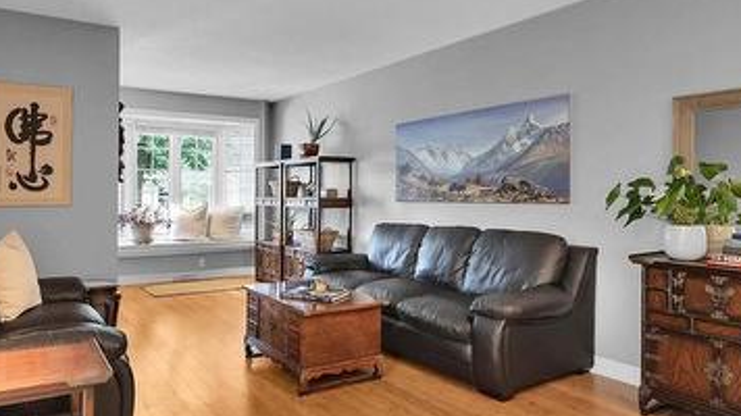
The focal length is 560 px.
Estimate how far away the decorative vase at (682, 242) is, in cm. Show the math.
Opposite edges: (663, 242), (707, 242)
Physical span: about 22.4 cm
Span in the image = 707 - 663 = 44 px
Depth = focal length * physical span / span in the image = 560 * 22.4 / 44 = 285.1 cm
